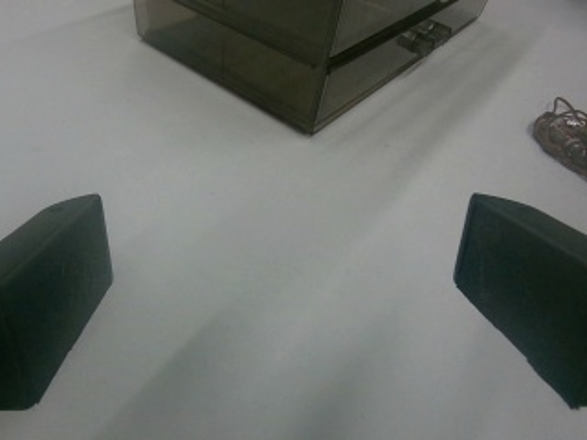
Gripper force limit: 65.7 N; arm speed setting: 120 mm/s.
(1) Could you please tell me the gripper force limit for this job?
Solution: 65.7 N
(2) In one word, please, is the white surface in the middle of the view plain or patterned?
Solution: Plain
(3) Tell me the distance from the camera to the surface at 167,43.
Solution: 223 mm
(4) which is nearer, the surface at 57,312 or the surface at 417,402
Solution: the surface at 57,312
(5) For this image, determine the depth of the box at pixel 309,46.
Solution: 168 mm
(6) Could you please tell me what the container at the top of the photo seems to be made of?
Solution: It seems to be made of tinted, see-through plastic.
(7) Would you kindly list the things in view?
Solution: A box, a small wiry object, gripper fingers, a white surface
